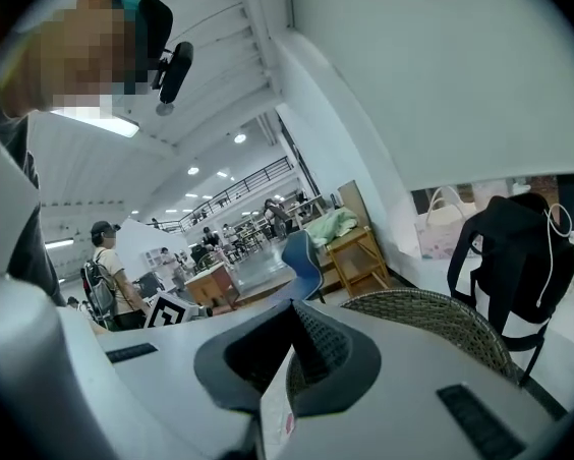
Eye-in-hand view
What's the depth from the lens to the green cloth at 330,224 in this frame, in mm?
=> Somewhere near 1067 mm.
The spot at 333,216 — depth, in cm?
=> I'd estimate 109 cm.
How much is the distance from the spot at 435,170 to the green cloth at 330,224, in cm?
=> I get 72 cm.
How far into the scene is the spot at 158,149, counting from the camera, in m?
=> Approximately 1.70 m.
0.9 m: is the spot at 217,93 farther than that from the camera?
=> yes
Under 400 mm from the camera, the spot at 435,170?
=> no
